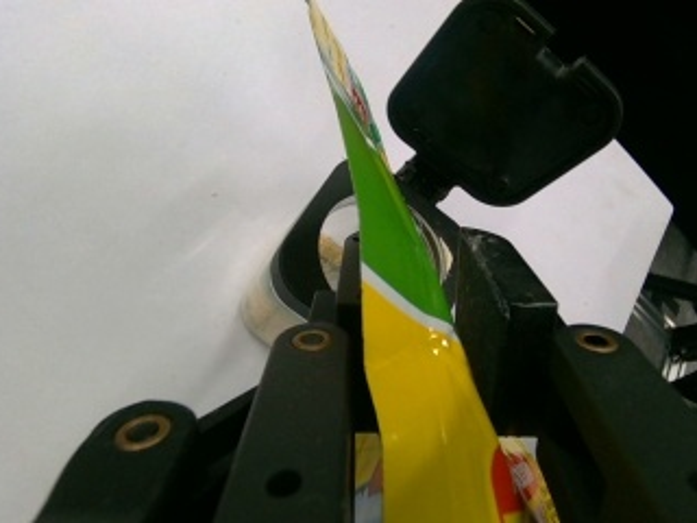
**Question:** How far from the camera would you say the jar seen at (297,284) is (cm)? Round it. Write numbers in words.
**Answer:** eighteen centimetres

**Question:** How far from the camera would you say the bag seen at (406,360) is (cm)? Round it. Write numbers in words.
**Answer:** eight centimetres

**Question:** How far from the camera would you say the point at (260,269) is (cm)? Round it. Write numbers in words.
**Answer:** twenty-six centimetres

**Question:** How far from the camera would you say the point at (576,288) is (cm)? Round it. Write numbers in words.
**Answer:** thirty-four centimetres

